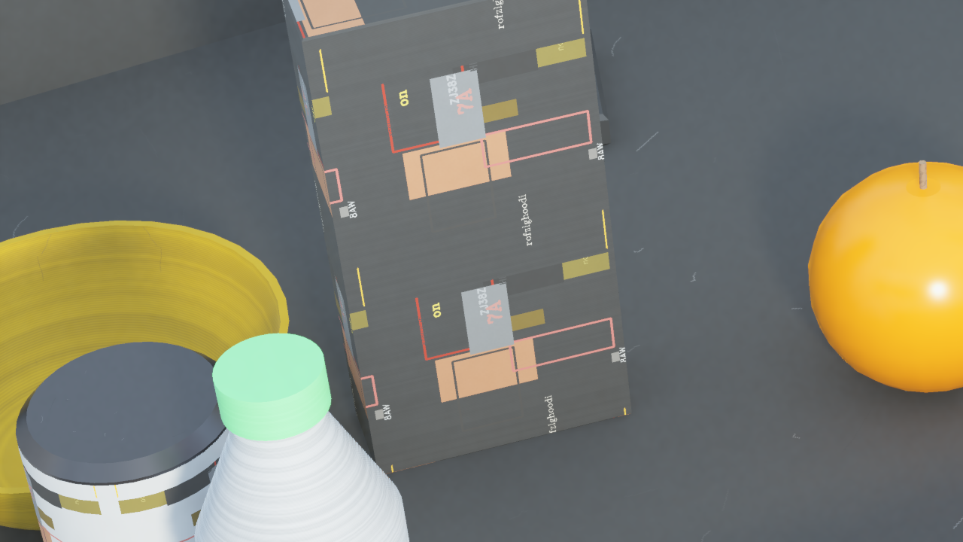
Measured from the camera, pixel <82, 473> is 835 millimeters away.
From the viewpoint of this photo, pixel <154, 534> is 845 millimeters away.
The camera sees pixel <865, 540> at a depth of 952 millimeters.
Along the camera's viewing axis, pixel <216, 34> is 1265 millimeters out.
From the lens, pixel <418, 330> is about 978 millimeters away.
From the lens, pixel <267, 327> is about 1026 millimeters away.
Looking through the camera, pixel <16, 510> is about 955 millimeters away.
